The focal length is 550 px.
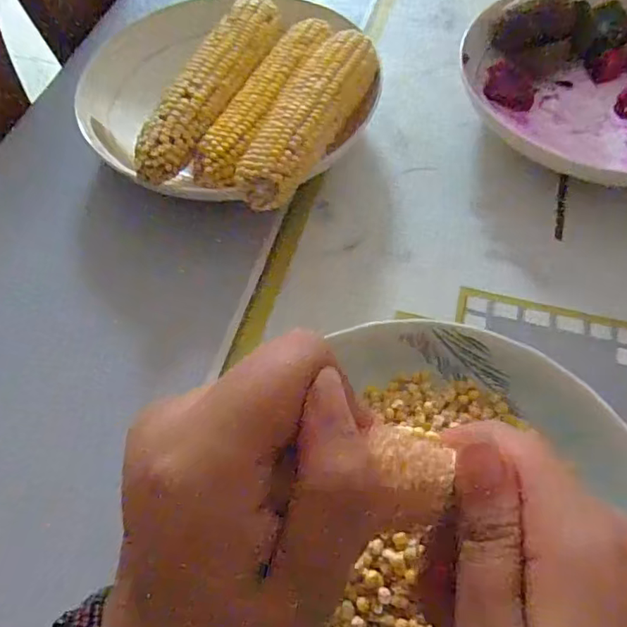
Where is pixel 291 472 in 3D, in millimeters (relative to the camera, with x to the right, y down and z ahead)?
(-6, 40, 139)

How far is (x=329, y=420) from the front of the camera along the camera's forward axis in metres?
0.144

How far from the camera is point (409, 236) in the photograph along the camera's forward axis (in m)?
0.356

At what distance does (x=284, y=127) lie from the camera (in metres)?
0.301

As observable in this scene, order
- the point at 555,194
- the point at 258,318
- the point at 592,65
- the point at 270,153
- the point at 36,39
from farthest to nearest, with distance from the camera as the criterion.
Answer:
the point at 36,39
the point at 592,65
the point at 555,194
the point at 258,318
the point at 270,153

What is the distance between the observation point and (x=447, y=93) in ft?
1.403

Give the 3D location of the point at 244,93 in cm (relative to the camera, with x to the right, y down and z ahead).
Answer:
(-4.5, -14.3, 35.5)

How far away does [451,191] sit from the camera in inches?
14.65

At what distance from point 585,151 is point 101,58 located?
1.146 ft

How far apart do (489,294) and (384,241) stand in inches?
2.91

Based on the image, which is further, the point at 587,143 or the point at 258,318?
the point at 587,143

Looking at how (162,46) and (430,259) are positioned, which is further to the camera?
(162,46)

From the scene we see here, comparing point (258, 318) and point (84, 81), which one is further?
point (84, 81)

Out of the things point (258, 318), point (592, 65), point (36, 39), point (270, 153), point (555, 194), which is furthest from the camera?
point (36, 39)

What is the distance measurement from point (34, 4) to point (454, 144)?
381 mm

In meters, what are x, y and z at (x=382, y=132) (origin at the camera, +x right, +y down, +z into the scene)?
(0.050, -0.133, 0.402)

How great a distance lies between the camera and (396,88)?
434 mm

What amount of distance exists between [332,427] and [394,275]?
209 millimetres

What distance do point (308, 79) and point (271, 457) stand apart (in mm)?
264

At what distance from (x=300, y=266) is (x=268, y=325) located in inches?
1.85

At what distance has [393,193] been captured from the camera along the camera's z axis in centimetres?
37.3

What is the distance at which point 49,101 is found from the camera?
436 mm

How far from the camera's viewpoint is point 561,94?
1.327ft
